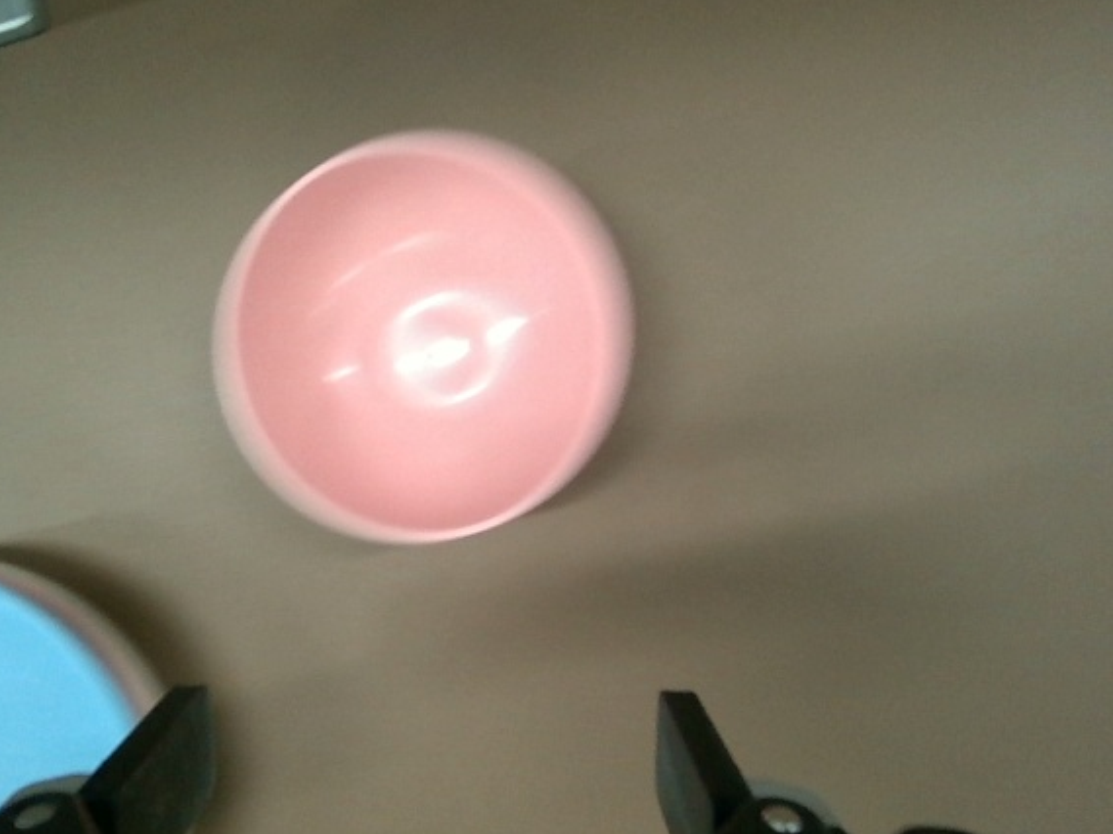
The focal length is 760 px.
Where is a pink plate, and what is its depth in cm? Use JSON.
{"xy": [423, 337], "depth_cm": 29.3}
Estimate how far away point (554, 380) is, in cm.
27.5
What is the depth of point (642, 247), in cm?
29.8
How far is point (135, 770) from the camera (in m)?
0.118
